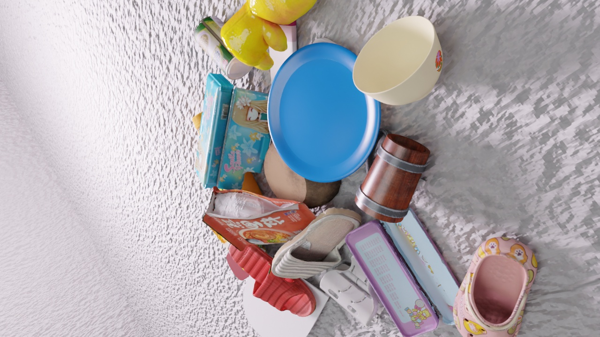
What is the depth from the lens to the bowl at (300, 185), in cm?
81.8
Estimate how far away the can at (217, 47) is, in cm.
84.5
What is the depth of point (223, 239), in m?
1.04
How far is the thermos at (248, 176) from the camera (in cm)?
99.3
